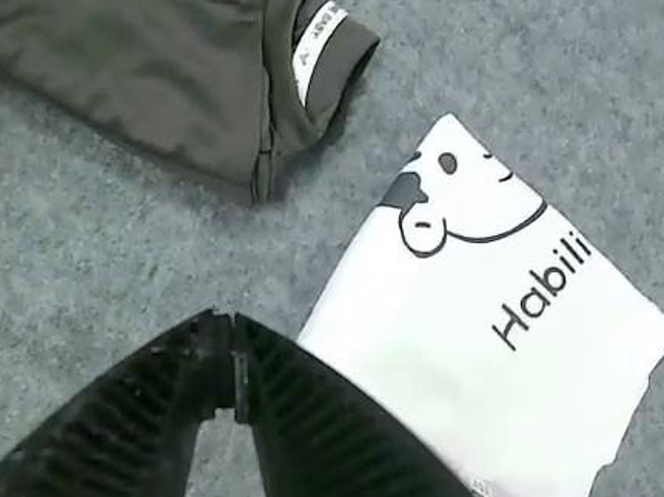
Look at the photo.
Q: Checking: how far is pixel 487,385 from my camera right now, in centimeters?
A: 32 centimeters.
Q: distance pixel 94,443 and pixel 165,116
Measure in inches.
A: Around 8 inches, point to point.
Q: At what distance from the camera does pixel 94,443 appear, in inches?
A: Depth: 4 inches.
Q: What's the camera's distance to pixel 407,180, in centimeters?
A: Around 32 centimeters.
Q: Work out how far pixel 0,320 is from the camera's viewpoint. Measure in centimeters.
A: Pixel 0,320 sits about 26 centimeters away.
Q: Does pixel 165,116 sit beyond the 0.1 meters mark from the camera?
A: Yes.
